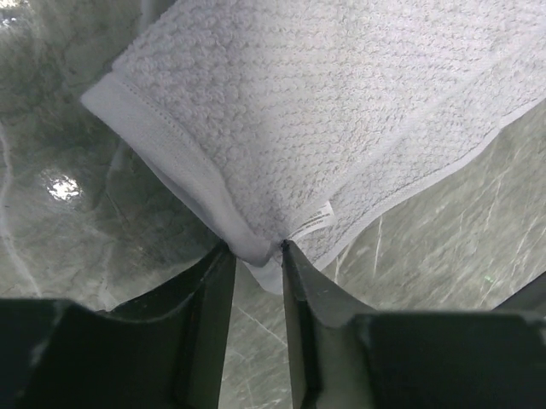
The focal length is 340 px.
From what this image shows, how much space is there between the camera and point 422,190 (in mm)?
194

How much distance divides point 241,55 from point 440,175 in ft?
0.429

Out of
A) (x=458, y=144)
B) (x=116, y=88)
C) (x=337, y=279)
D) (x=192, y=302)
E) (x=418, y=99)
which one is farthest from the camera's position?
(x=337, y=279)

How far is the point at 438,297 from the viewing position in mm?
278

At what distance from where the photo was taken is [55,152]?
0.342 ft

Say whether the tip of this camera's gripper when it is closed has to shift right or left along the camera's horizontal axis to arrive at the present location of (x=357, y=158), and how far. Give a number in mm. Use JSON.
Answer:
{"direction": "right", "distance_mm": 45}

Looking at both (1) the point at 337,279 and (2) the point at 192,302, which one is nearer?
(2) the point at 192,302

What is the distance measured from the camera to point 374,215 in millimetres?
179

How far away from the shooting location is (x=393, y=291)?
9.44 inches

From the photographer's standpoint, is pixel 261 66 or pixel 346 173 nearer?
pixel 261 66

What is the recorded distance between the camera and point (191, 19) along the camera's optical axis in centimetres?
9.9

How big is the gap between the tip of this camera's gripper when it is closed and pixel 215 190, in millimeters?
35

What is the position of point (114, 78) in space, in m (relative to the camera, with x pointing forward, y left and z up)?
(0.099, 0.047, 0.038)

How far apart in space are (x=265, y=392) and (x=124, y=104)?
215 millimetres

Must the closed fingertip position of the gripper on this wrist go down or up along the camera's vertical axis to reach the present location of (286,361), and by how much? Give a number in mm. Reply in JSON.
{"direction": "down", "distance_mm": 88}

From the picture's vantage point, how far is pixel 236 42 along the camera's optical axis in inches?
4.26

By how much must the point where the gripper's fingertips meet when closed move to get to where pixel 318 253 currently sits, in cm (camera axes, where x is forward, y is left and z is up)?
(2.4, -3.0, -0.7)

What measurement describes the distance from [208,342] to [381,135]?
115mm

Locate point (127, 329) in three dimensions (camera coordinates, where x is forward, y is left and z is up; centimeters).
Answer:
(4.4, 1.9, -1.6)

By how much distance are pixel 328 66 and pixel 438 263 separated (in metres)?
0.185

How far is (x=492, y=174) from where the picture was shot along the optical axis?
21.7cm

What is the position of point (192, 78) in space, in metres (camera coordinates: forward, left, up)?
(0.108, 0.026, 0.042)

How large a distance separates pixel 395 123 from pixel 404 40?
0.114 ft

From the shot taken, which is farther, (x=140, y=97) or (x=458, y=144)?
(x=458, y=144)

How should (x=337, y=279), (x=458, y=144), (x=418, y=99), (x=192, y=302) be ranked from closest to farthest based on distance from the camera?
(x=192, y=302)
(x=418, y=99)
(x=458, y=144)
(x=337, y=279)

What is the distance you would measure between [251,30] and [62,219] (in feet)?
0.299

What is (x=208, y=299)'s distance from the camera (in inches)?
3.48
